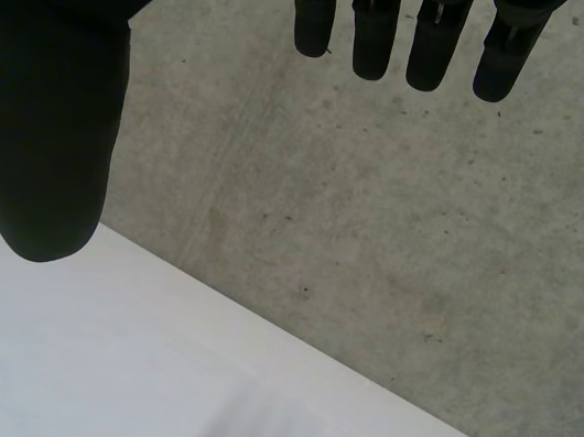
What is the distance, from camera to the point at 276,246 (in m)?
0.706

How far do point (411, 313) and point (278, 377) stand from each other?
23.3 cm

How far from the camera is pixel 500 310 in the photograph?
0.634 meters

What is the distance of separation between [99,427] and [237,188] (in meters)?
0.421

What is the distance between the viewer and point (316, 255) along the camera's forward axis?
692 mm

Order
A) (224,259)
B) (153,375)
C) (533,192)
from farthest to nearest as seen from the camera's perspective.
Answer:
(224,259)
(533,192)
(153,375)

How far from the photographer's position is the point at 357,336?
27.11 inches

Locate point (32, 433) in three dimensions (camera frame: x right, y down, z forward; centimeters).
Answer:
(-19.8, 16.4, 33.1)

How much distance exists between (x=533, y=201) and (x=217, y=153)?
0.484 m

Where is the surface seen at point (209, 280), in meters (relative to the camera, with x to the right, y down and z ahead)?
(-0.139, 0.105, 0.739)

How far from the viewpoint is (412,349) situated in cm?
67.0

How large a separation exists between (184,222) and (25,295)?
29.3cm

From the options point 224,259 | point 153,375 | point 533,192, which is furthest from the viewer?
point 224,259

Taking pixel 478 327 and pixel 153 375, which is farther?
pixel 478 327

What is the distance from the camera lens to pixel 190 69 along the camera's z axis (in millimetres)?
712

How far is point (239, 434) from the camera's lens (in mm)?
433

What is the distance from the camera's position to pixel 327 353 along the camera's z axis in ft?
2.306

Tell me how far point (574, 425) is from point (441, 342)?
220 millimetres

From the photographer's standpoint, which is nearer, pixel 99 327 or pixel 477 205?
pixel 99 327

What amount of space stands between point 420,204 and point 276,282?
260mm

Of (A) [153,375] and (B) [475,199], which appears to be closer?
(A) [153,375]

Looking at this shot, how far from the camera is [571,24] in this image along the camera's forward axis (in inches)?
22.73

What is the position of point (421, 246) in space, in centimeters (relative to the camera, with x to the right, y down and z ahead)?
(19.5, 4.2, 65.2)
